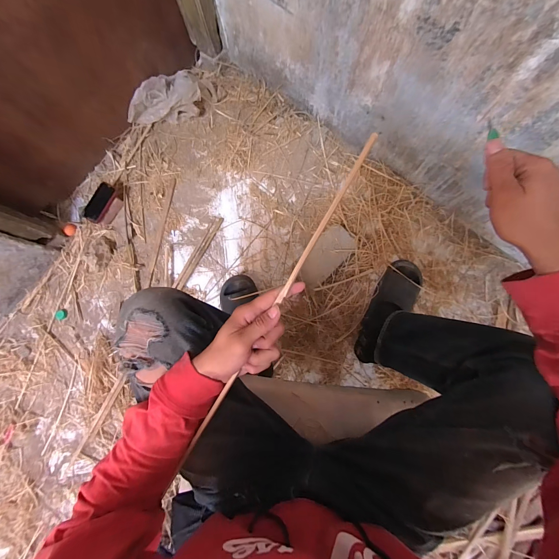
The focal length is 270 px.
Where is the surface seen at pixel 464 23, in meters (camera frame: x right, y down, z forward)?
(0.326, -0.451, 0.478)

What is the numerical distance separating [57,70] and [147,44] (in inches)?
11.30

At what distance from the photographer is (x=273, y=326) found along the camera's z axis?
0.338 metres

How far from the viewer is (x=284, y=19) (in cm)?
70.8

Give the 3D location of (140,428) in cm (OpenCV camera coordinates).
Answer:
(-17.8, 19.0, 34.7)

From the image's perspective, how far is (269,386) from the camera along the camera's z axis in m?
0.601

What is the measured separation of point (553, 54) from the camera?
0.435 meters

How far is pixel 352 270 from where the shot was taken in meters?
0.838

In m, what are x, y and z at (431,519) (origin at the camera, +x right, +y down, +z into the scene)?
(0.217, 0.344, 0.388)

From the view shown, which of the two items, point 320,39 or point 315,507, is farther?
point 320,39

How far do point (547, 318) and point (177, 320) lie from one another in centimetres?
44.9

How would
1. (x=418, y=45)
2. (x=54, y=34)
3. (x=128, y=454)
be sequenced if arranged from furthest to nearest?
1. (x=54, y=34)
2. (x=418, y=45)
3. (x=128, y=454)

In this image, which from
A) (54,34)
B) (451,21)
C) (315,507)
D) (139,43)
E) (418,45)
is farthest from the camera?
(139,43)

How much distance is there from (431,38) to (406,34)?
5.3cm

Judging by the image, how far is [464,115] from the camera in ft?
1.984

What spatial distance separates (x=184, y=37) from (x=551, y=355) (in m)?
1.260

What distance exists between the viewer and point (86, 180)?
37.77 inches

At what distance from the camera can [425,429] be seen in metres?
0.412

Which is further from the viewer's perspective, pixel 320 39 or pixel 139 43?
pixel 139 43

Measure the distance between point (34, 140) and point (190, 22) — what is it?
598 mm

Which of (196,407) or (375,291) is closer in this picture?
(196,407)

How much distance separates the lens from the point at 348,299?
0.849m

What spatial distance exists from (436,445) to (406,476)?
0.074 m
